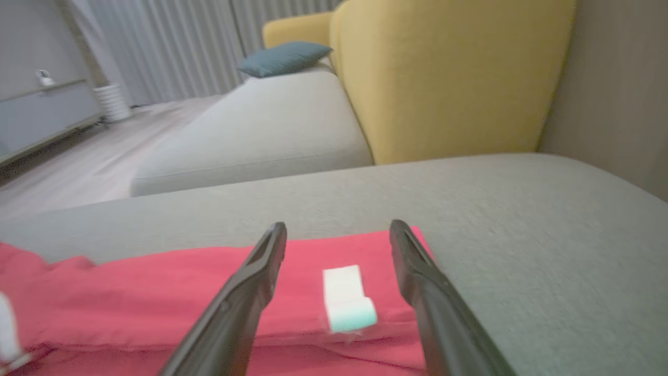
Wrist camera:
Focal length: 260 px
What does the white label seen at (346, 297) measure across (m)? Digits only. 0.026
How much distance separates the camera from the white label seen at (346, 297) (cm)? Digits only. 16.5
